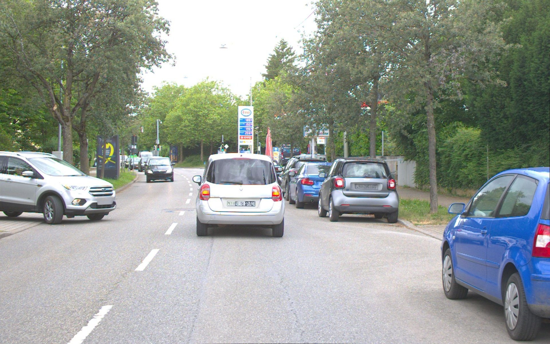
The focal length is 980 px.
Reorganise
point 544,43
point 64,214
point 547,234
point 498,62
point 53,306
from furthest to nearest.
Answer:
1. point 498,62
2. point 544,43
3. point 64,214
4. point 53,306
5. point 547,234

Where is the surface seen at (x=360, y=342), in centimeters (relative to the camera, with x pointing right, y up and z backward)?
(71, -142, -806)

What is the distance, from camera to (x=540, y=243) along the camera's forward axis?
7926mm

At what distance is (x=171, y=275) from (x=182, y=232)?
708 cm

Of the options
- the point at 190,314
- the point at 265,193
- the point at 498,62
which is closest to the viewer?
the point at 190,314

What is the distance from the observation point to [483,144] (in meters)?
31.5

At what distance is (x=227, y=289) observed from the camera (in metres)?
10.9

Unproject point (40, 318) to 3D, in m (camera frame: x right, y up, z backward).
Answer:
(-2.20, -1.41, -9.31)

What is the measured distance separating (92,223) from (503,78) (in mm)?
13307

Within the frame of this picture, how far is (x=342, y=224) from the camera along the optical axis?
22133mm

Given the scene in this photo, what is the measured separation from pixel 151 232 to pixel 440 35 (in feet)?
32.3

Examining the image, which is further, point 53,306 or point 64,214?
point 64,214

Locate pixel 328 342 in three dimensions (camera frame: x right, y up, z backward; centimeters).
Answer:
(46, -142, -807)

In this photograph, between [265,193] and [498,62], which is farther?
[498,62]

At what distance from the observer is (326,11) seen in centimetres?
3303

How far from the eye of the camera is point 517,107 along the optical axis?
27.9m

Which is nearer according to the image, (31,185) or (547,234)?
(547,234)

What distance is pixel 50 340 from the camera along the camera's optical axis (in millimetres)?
8128

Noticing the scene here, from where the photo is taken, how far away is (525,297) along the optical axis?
26.7ft

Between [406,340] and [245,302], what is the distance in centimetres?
234

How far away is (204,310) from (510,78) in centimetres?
2085

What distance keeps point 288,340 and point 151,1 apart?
32645mm

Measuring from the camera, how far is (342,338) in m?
8.18
